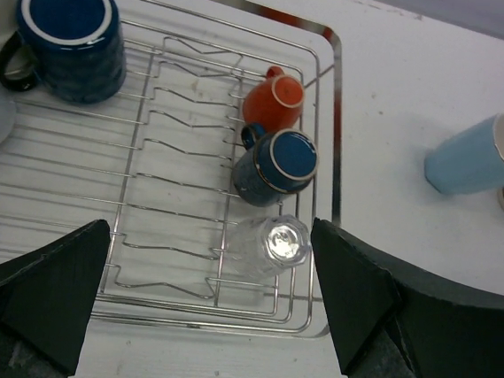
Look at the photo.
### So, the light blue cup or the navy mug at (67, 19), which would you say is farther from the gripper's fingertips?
light blue cup

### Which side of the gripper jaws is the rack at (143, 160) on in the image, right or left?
left

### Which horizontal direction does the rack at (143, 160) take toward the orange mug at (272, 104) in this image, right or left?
right

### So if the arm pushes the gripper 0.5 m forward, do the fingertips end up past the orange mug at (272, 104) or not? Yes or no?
yes

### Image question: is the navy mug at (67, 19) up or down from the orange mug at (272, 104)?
up

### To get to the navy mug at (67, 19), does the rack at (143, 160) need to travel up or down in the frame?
up

